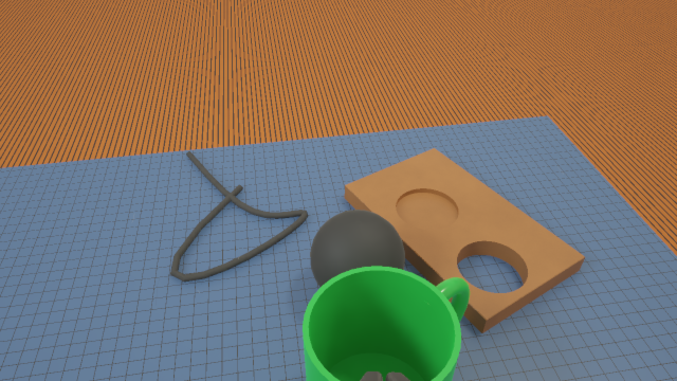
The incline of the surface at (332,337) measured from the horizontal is 90 deg.
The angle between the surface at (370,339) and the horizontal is 90 deg.
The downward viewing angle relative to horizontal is 40 deg.
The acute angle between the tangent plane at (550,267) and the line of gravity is 90 deg.
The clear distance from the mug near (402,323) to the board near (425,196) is 3 cm.
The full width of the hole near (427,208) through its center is 5 cm.
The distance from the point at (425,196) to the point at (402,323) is 16 cm.
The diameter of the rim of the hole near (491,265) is 5 cm.
